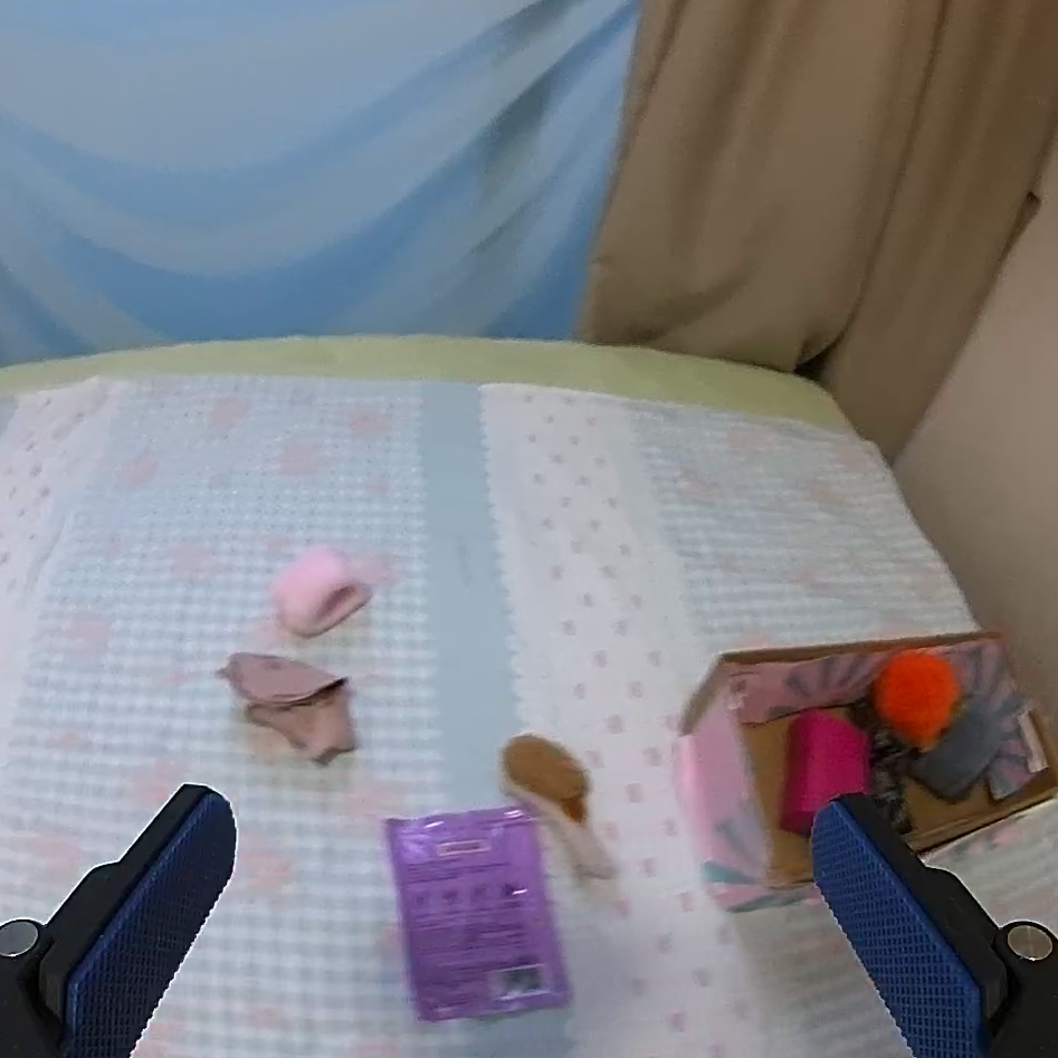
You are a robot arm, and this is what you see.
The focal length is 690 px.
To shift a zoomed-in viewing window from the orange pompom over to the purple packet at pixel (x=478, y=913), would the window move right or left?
Left
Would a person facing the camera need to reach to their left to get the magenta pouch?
Yes
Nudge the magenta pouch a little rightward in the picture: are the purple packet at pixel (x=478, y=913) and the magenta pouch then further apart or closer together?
Further apart
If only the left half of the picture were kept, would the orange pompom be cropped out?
Yes
